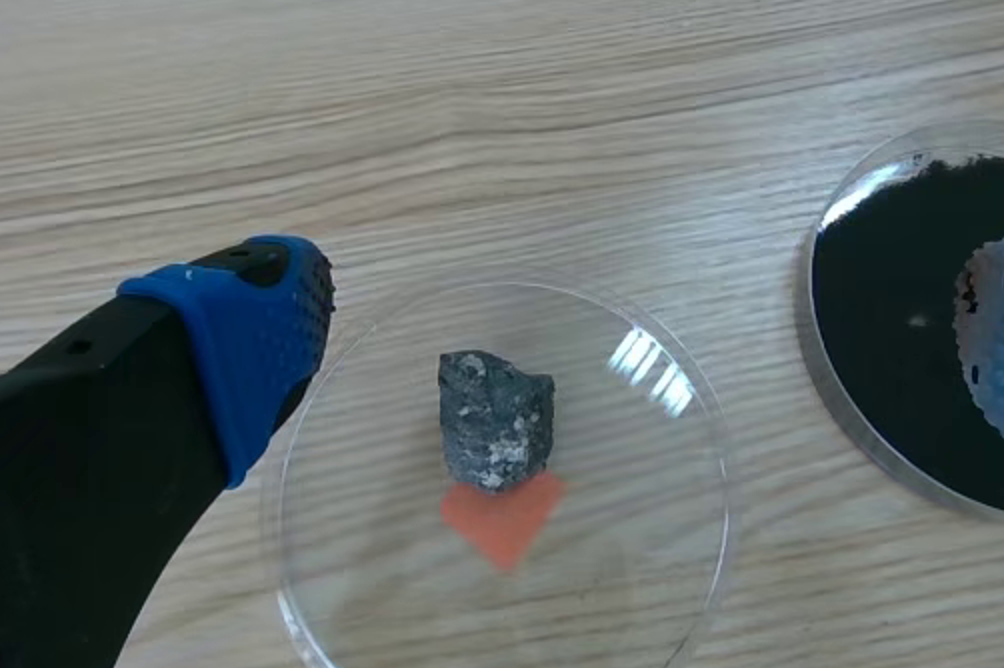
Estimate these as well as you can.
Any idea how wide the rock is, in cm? Approximately 2 cm
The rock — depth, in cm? Approximately 15 cm
